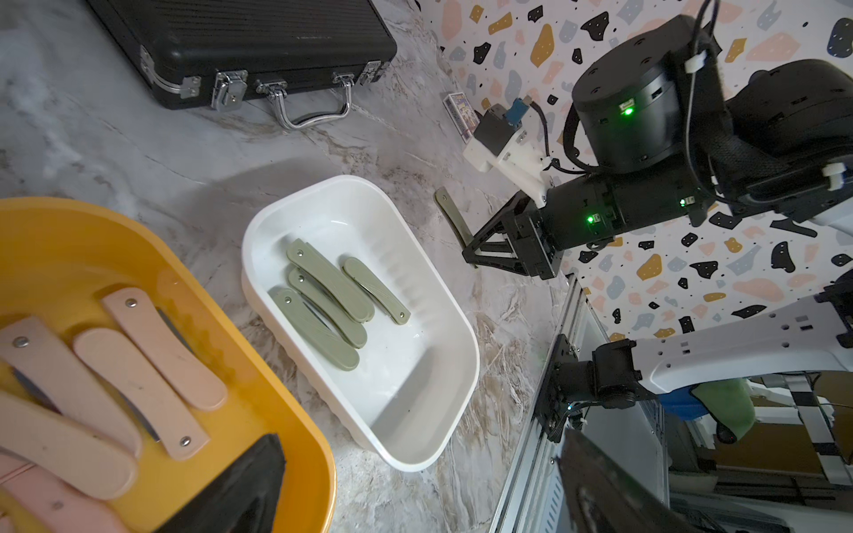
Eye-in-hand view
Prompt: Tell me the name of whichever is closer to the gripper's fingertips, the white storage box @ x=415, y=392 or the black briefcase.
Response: The white storage box.

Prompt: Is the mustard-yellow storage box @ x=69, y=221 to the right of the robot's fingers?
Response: No.

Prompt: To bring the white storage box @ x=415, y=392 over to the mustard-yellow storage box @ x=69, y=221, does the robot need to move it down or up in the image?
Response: Up.

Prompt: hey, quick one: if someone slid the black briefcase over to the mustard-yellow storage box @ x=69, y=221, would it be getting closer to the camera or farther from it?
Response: Closer.

